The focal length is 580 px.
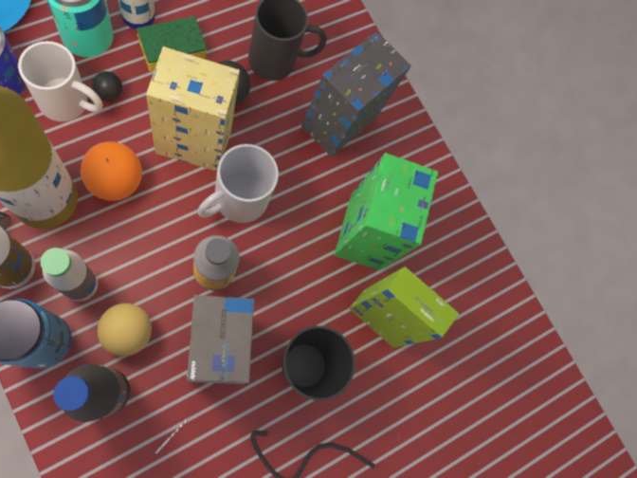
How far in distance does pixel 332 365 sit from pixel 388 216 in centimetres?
21.9

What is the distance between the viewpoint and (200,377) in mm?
620

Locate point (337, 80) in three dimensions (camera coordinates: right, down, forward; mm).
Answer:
(25, -204, 746)

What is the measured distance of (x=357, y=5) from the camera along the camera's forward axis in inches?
38.03

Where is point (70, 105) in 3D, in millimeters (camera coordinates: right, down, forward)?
(-342, -184, 784)

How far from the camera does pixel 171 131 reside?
0.746 metres

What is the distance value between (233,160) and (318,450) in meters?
0.405

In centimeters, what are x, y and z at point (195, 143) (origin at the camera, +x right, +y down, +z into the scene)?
(-16.4, -12.7, 76.6)

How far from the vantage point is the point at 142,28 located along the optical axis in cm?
84.4

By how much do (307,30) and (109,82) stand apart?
28.9cm

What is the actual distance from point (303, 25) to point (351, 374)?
488 mm

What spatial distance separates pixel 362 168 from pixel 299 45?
20.3 centimetres

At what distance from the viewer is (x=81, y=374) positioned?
583mm

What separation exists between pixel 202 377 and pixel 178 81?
342mm

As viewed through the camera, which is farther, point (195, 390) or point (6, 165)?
point (195, 390)

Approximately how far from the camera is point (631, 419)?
1.713 m

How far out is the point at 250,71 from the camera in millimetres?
895

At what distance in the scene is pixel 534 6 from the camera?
2.019 metres

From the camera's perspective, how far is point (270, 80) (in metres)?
0.896
